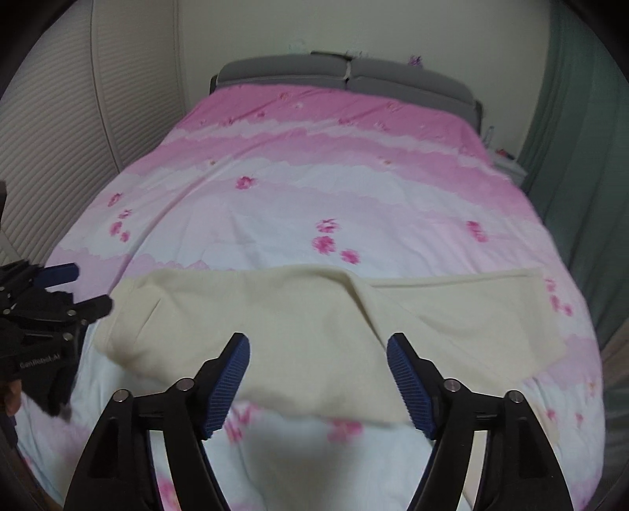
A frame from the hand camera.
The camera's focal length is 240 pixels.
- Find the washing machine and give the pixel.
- not in view
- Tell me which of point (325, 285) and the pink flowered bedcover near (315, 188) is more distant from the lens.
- the pink flowered bedcover near (315, 188)
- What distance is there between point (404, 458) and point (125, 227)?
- 74.5 centimetres
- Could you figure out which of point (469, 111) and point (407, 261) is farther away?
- point (469, 111)
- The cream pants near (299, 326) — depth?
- 33.8 centimetres
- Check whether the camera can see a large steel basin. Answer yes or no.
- no
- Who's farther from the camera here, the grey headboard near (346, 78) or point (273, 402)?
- the grey headboard near (346, 78)
